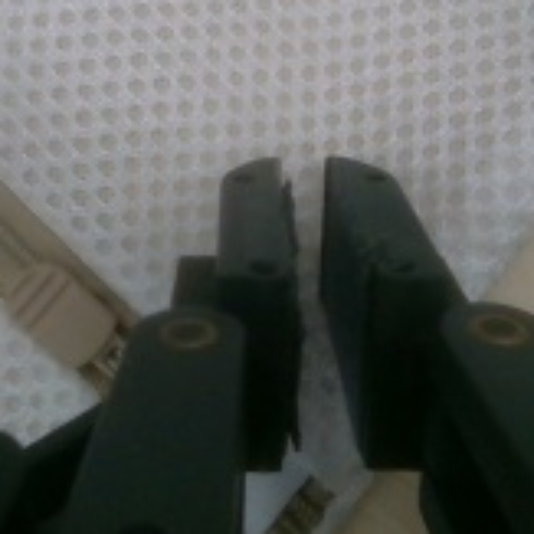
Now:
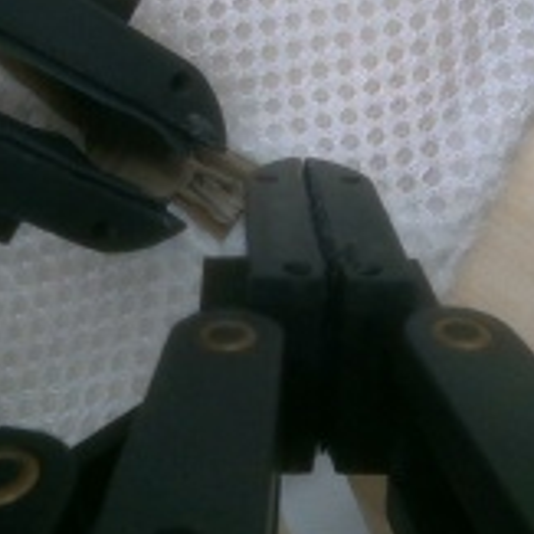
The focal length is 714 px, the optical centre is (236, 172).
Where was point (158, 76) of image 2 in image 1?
moved
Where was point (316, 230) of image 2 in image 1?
on the gripper
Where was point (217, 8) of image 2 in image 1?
[157, 133]
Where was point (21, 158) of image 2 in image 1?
moved
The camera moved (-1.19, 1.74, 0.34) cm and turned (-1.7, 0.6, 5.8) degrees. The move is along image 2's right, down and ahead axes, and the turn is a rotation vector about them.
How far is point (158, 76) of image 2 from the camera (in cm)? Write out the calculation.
Same point in image 1: it moved, so can't triangulate
Depth by eye ~ 9.5 cm
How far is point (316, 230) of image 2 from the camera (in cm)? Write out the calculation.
Same point in image 1: it moves with the camera, so can't triangulate
Depth by eye ~ 8.0 cm
